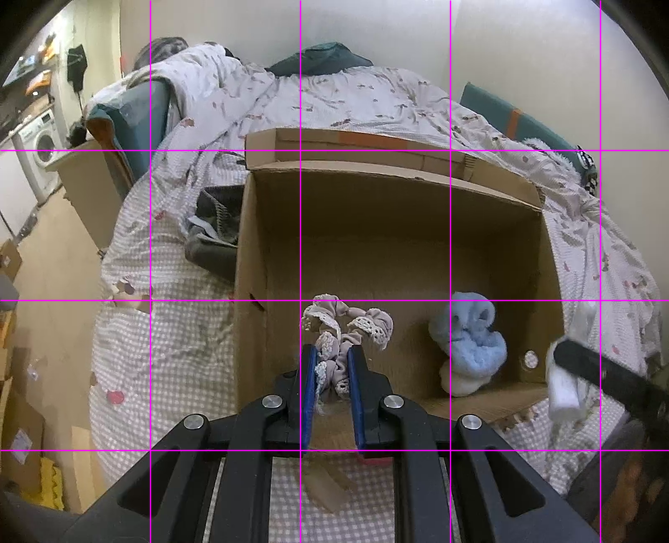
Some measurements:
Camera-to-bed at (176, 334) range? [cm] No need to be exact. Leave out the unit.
24
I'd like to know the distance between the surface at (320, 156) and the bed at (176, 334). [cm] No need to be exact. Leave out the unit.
28
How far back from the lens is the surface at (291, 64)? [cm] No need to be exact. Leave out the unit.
95
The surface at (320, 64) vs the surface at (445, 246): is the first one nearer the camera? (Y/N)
N
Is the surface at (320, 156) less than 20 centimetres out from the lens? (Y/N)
N
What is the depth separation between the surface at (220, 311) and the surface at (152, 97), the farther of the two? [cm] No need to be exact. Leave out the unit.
7
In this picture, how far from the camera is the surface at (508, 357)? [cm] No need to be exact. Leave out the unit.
24
